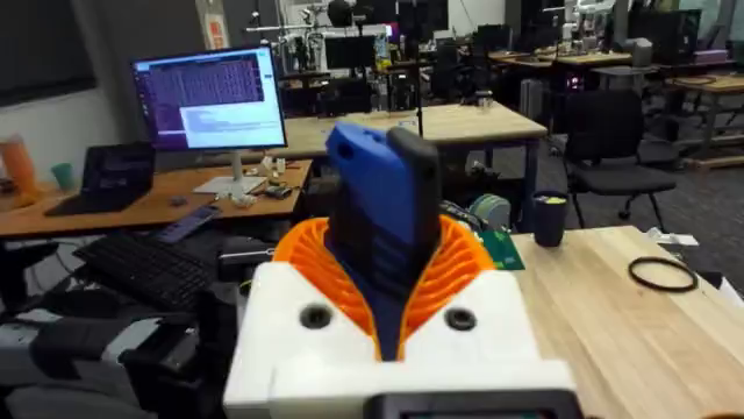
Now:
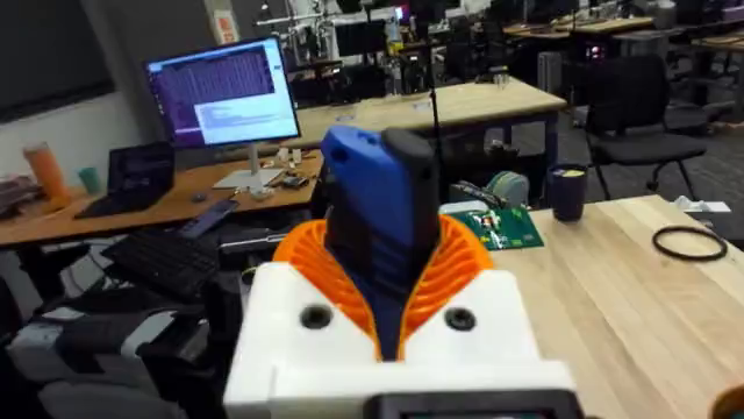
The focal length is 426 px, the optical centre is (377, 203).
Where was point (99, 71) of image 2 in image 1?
[81, 66]
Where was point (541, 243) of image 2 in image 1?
[522, 267]
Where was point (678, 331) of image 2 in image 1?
[651, 359]
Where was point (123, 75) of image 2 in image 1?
[106, 72]
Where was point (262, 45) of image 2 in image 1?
[254, 53]
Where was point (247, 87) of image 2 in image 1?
[236, 94]
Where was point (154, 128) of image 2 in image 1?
[135, 128]
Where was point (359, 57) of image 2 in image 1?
[347, 71]
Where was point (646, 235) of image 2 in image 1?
[623, 264]
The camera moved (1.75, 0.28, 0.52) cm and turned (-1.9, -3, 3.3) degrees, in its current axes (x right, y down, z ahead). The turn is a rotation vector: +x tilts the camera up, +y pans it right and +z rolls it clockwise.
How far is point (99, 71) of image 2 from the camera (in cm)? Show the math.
Match in image 1: (81, 66)
Lens distortion: small
With the camera's turn undone = (81, 66) rotated by (1.9, 3, -3.3) degrees = (103, 72)
Parallax in x = 103 − 99 = 4 px, too small to triangulate
Depth by eye ≈ 275.1 cm
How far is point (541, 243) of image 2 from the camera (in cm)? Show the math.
Match in image 1: (522, 267)
Lens distortion: small
With the camera's turn undone = (522, 267) rotated by (1.9, 3, -3.3) degrees = (550, 245)
Parallax in x = 550 − 541 = 9 px, too small to triangulate
Depth by eye ≈ 78.9 cm
